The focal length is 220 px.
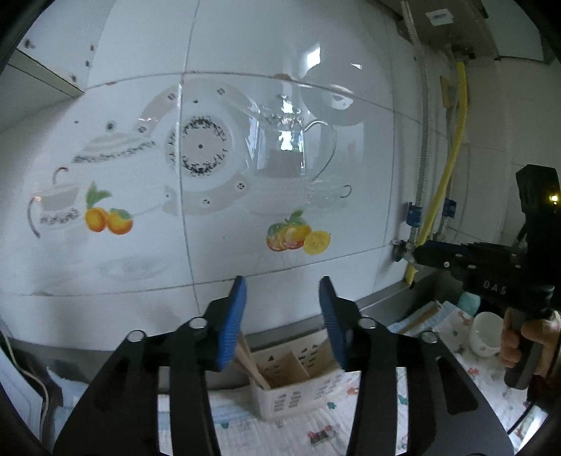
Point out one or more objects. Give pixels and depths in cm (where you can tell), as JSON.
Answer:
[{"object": "tiled wall", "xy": [245, 158], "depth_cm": 23.1}, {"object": "white cup", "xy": [486, 333]}, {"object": "white plastic utensil holder", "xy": [298, 386], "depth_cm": 20.3}]

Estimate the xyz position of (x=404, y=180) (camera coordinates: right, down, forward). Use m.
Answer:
(0.229, -0.087, 0.354)

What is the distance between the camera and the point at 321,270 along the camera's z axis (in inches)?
12.84

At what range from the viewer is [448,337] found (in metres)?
0.362

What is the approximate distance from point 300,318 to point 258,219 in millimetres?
192

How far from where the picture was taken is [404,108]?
12.19 inches

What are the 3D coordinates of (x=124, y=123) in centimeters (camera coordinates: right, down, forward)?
(-16.5, -10.8, 16.2)

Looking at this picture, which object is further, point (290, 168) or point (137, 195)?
point (290, 168)

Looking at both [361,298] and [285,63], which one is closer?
[285,63]

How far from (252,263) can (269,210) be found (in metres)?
0.072

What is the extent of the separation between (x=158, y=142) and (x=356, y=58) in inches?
11.88

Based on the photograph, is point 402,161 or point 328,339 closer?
point 328,339

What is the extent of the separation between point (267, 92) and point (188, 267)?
226 millimetres

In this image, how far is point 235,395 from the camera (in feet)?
0.905

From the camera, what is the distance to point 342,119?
0.266 meters

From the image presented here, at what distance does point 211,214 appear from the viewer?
233 mm

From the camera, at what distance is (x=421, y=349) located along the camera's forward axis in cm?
6.4

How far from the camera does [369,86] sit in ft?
0.876
